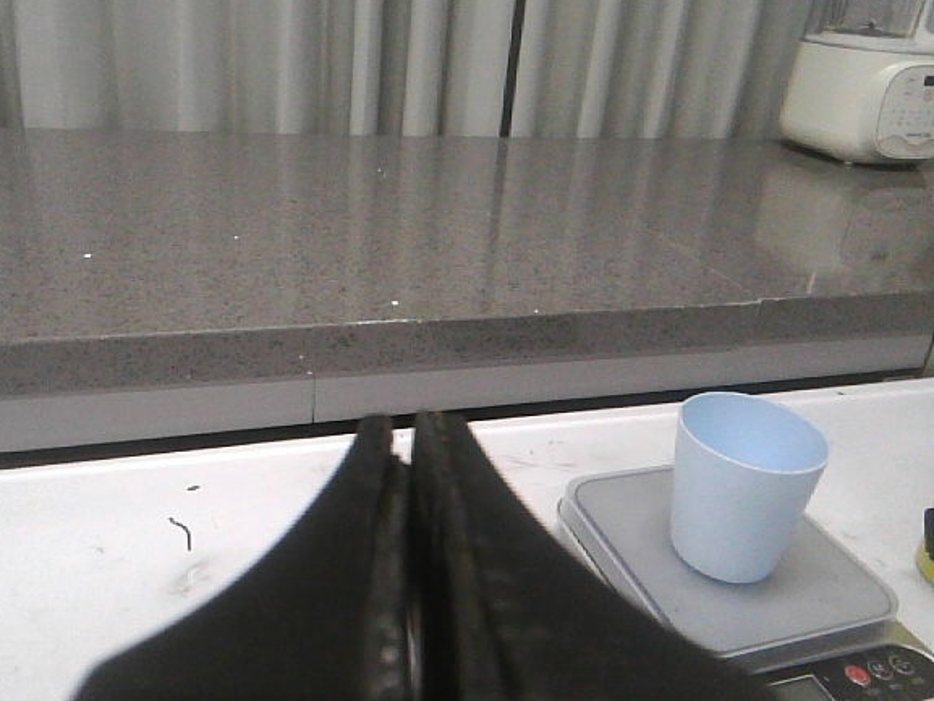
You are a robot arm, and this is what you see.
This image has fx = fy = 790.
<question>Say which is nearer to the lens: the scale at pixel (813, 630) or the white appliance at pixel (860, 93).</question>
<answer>The scale</answer>
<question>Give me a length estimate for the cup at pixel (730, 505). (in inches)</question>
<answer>4.0 in</answer>
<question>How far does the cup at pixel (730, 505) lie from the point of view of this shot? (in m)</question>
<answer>0.407 m</answer>
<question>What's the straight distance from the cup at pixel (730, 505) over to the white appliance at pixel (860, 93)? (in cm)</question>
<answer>96.8 cm</answer>
